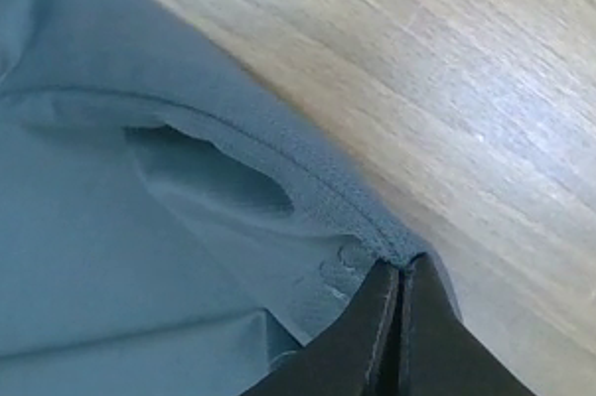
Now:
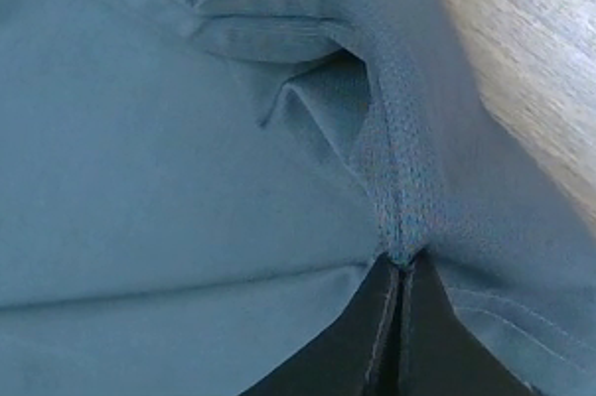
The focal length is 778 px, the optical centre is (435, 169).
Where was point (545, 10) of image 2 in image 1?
[416, 93]
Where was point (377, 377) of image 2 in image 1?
on the gripper
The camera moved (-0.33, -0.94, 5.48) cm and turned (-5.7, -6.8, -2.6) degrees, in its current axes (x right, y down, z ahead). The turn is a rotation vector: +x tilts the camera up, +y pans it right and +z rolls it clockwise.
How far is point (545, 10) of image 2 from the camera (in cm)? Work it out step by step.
Same point in image 1: (416, 93)
Lens distortion: small
With the camera's turn undone = (416, 93) rotated by (5.7, 6.8, 2.6) degrees = (514, 15)
Parallax in x = 514 - 545 = -31 px
Pixels from centre = 514 - 435 = 79 px
Depth = (focal length * move right - pixels from centre * move ahead) / parallax = (778 * (-0.33) - 79 * 5.48) / (-31) = (-256.74 - 432.92) / (-31) = -689.66 / (-31) = 22.2 cm
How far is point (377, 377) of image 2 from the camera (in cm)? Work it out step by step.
Same point in image 1: it moves with the camera, so can't triangulate
Depth ≈ 9.0 cm
